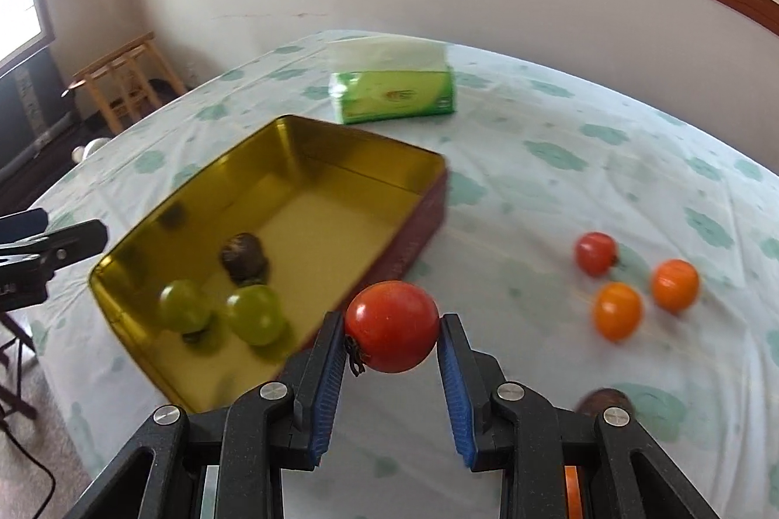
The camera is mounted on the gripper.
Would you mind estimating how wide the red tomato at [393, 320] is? To grasp the red tomato at [393, 320], the gripper must open about 27 mm.
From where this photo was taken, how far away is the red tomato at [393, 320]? The distance between the lens and the red tomato at [393, 320] is 105 mm.
